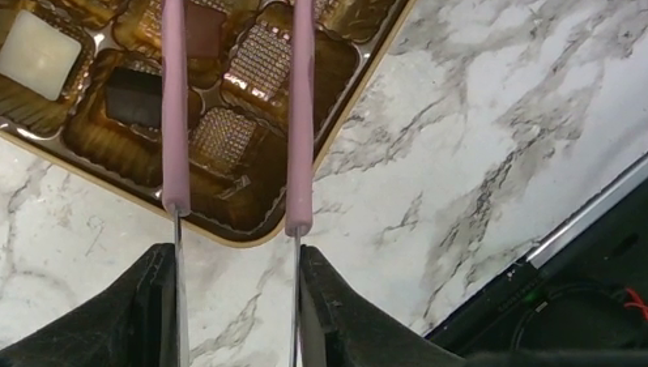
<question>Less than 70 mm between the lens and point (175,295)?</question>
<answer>no</answer>
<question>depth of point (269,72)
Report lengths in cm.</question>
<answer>25.5 cm</answer>
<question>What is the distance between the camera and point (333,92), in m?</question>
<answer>0.222 m</answer>
